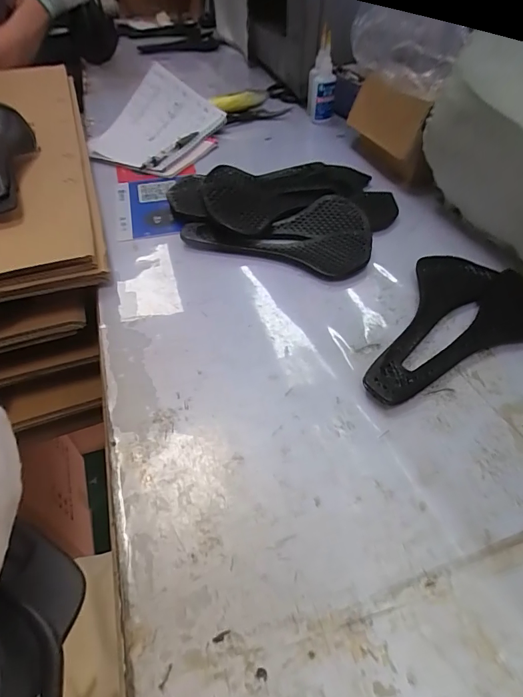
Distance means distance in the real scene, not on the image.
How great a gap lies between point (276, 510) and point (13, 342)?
0.36 meters

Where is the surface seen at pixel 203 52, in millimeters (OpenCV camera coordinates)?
(-154, -790, 1082)

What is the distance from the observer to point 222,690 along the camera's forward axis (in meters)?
0.22

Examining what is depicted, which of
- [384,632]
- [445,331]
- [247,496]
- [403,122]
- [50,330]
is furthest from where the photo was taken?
[403,122]

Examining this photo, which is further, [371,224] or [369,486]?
[371,224]

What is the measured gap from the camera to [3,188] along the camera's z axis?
46.4 centimetres

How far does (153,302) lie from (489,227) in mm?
394

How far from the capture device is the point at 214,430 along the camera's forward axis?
325 mm

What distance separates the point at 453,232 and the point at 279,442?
36.9 cm

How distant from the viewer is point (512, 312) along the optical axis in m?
0.40

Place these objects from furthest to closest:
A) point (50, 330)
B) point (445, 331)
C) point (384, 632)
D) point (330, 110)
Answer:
point (330, 110)
point (50, 330)
point (445, 331)
point (384, 632)

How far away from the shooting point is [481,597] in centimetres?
24.5

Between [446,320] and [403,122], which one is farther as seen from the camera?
[403,122]

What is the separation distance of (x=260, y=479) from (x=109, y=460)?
117mm

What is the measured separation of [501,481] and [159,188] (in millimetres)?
565

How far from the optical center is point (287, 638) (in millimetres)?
233

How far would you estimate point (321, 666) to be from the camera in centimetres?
22.5

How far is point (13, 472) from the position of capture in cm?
20.0

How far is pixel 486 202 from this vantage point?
0.46m

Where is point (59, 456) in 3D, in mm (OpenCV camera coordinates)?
(-478, 255, 960)

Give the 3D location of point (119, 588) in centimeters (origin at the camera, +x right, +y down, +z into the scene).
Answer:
(-8.8, 14.9, 25.1)

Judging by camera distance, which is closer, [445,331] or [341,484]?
[341,484]

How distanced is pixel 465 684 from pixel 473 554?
70 millimetres
